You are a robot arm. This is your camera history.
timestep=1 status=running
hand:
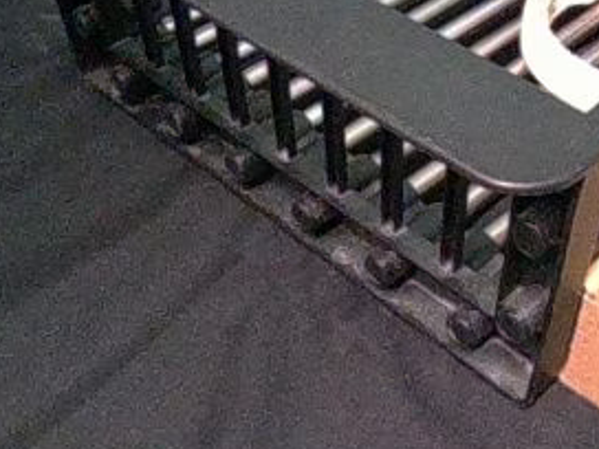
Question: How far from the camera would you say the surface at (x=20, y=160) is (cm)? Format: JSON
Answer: {"value_cm": 32.0}

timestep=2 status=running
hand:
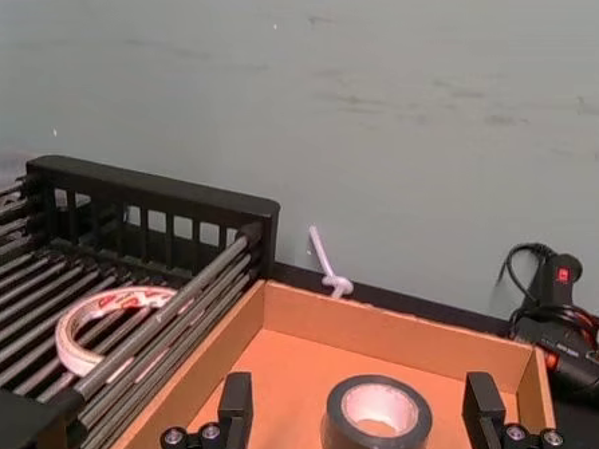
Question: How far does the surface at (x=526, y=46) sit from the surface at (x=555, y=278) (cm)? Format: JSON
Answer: {"value_cm": 17.2}

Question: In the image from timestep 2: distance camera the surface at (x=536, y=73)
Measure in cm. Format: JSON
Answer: {"value_cm": 37.6}

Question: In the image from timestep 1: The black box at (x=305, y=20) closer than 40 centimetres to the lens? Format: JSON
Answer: {"value": true}

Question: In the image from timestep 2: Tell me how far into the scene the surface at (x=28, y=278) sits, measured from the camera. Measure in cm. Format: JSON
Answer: {"value_cm": 42.7}

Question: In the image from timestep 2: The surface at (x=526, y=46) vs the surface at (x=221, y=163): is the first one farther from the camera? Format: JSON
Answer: {"value": false}

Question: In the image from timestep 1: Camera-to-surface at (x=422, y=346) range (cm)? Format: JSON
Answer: {"value_cm": 24.3}

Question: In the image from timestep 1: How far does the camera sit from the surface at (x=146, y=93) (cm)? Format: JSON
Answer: {"value_cm": 33.3}

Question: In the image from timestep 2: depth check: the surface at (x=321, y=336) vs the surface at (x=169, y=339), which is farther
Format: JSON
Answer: {"value": "surface at (x=321, y=336)"}

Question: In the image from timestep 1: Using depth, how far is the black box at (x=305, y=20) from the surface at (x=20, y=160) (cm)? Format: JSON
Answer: {"value_cm": 15.1}

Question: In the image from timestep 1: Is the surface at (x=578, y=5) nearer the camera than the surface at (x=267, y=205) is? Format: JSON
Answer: {"value": false}

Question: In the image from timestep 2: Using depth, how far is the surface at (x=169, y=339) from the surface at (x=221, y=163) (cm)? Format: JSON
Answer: {"value_cm": 24.9}

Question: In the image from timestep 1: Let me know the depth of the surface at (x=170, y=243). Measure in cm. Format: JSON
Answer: {"value_cm": 28.3}

